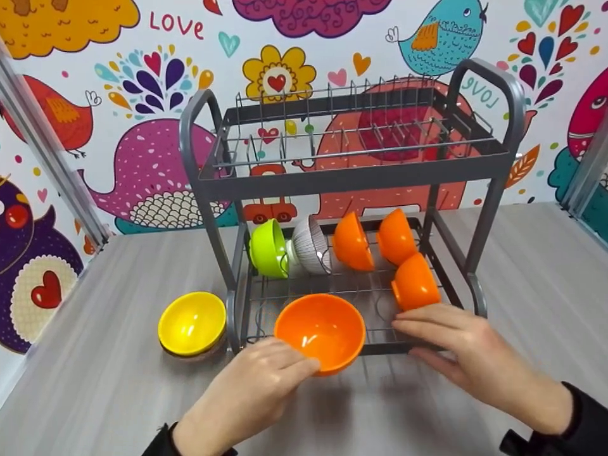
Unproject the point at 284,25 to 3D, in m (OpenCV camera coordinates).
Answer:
(-0.035, -0.365, 0.591)

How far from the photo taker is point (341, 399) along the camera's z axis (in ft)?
1.638

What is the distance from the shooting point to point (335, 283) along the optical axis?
26.18 inches

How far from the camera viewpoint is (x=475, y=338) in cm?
34.7

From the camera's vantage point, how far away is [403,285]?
50.5cm

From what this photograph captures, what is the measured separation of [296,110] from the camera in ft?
2.268

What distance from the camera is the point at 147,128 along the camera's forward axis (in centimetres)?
70.4

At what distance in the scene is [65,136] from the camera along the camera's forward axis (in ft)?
2.321

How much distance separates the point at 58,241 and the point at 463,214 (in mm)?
969

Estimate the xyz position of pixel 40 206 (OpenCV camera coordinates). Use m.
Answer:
(-0.586, -0.047, 0.702)

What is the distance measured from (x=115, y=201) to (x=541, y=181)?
104.5 centimetres

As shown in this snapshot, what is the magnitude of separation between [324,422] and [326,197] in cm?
49.8

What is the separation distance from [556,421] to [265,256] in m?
0.408

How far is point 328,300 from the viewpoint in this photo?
0.452 m

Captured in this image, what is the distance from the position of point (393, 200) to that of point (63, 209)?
0.809 meters

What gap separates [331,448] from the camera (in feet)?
1.489

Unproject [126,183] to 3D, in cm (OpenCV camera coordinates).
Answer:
(-43.5, -10.8, 78.4)
